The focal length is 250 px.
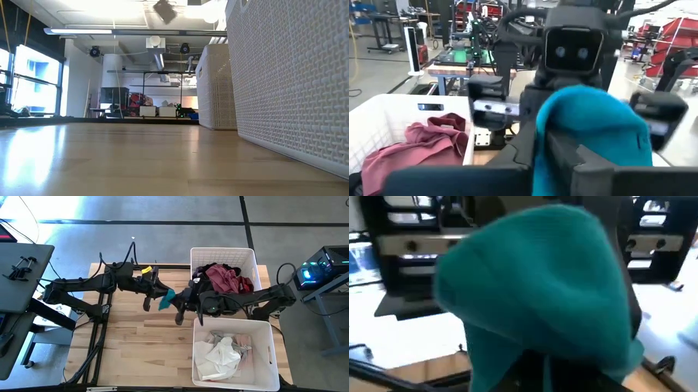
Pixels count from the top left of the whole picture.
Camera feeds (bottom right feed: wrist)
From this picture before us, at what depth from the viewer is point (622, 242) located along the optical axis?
14.1cm

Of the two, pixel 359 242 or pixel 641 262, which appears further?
pixel 359 242

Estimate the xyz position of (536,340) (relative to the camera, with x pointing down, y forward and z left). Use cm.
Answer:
(1.5, 8.1, -0.4)

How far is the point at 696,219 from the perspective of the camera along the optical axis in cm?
15.2

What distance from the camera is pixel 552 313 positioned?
2.97 inches

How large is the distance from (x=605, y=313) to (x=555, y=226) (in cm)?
3.3

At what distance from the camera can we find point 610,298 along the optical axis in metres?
0.079

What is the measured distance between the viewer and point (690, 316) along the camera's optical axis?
2413mm

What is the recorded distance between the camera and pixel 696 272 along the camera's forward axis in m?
3.348

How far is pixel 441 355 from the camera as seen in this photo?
2.397 feet

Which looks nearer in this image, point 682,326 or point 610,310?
point 610,310

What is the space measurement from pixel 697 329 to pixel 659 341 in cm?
43.2

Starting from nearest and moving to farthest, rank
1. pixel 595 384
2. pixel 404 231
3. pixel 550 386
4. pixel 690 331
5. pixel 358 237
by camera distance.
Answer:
1. pixel 595 384
2. pixel 550 386
3. pixel 404 231
4. pixel 690 331
5. pixel 358 237

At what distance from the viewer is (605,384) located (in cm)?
6.6

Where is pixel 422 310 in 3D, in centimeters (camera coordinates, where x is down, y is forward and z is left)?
(6.0, 91.8, 37.0)

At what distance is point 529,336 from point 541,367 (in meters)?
0.011

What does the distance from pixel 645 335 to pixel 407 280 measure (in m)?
2.384
